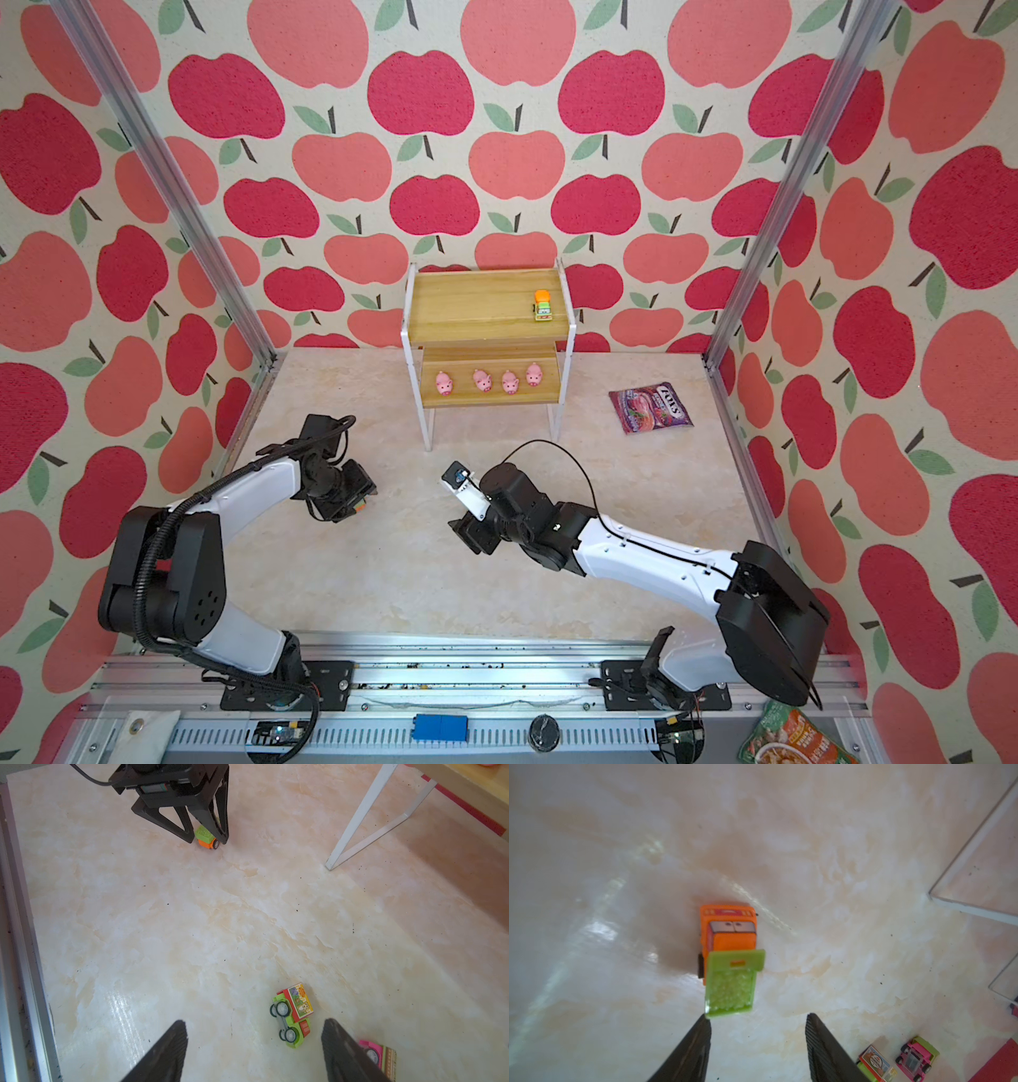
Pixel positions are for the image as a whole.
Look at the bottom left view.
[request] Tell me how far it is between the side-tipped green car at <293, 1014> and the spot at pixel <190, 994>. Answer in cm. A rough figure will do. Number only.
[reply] 11
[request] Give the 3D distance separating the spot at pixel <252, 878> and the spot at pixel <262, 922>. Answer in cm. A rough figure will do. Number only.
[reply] 7
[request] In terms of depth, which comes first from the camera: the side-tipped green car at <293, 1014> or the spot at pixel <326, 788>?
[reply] side-tipped green car at <293, 1014>
